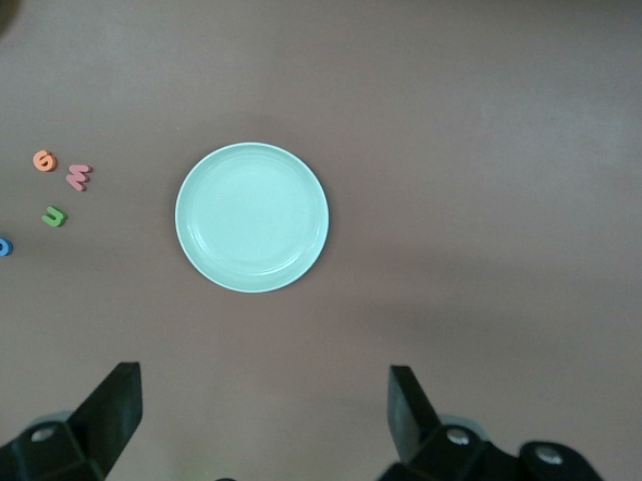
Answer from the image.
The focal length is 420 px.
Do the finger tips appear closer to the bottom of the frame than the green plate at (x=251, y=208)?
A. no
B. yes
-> B
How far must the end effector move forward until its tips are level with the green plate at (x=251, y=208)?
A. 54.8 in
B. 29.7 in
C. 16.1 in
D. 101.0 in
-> C
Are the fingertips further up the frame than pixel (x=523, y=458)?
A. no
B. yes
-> B
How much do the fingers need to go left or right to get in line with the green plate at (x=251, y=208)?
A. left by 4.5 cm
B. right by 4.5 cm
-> A
